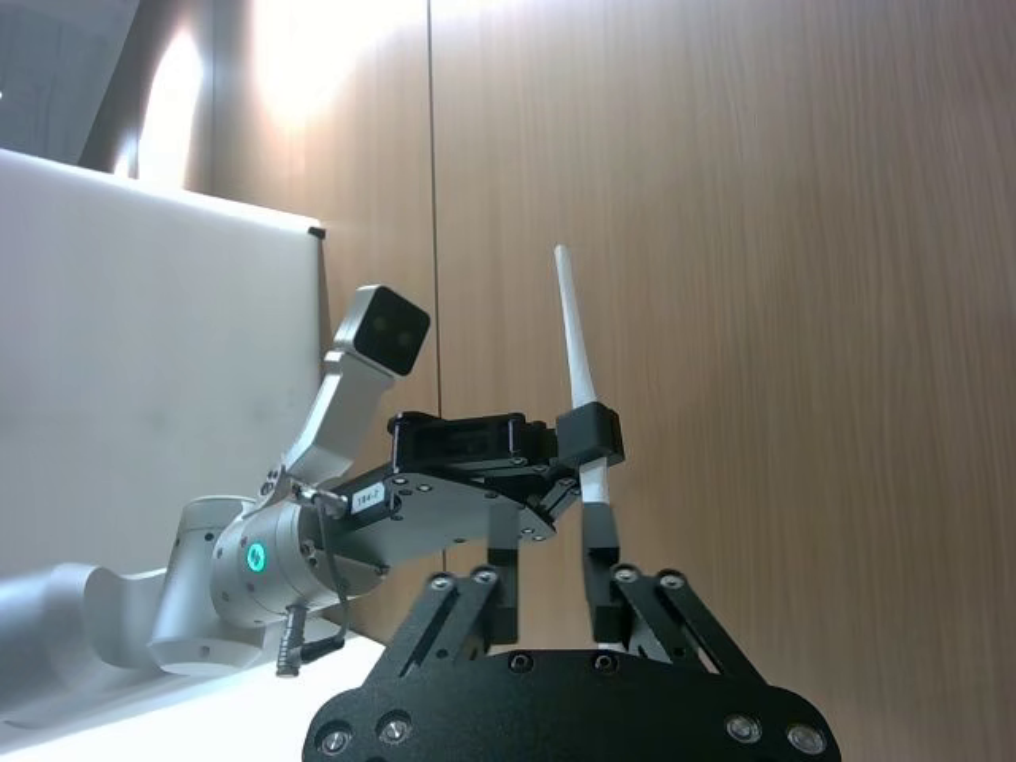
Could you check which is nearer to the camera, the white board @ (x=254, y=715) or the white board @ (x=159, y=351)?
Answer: The white board @ (x=254, y=715).
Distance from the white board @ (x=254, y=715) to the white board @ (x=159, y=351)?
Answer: 21.3 inches.
